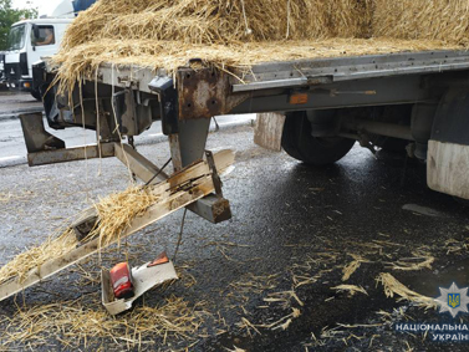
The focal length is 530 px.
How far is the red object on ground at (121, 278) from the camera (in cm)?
333.5
